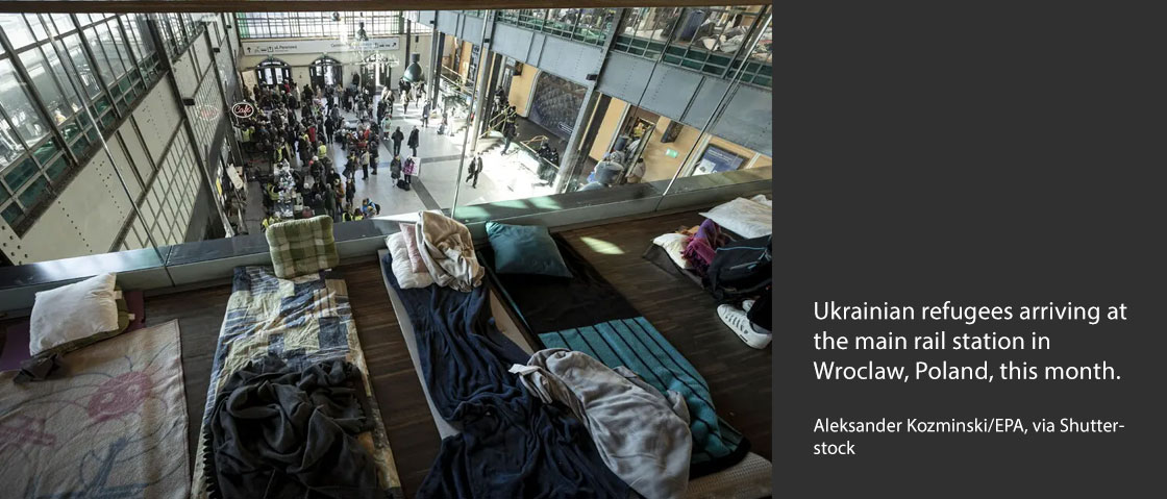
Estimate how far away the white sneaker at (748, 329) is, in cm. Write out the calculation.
Edge pixels: (720, 304), (767, 346)
Real span across the line of sight ≈ 40.3 cm
Span in pixels = √((767 − 720)² + (346 − 304)²) = 63 px
Focal length ≈ 450 px
Distance from the camera = focal length × real span ÷ span in pixels = 450 × 40.3 ÷ 63 = 287.9 cm
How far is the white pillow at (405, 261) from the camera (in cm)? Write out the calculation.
Edge pixels: (388, 235), (422, 288)
Real span across the line of sight ≈ 37.7 cm
Span in pixels = √((422 − 388)² + (288 − 235)²) = 63 px
Distance from the camera = focal length × real span ÷ span in pixels = 450 × 37.7 ÷ 63 = 269.3 cm
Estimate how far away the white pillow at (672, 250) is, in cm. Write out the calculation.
Edge pixels: (652, 240), (686, 240)
Real span across the line of sight ≈ 27.0 cm
Span in pixels = 686 − 652 = 34 px
Distance from the camera = focal length × real span ÷ span in pixels = 450 × 27.0 ÷ 34 = 357.4 cm
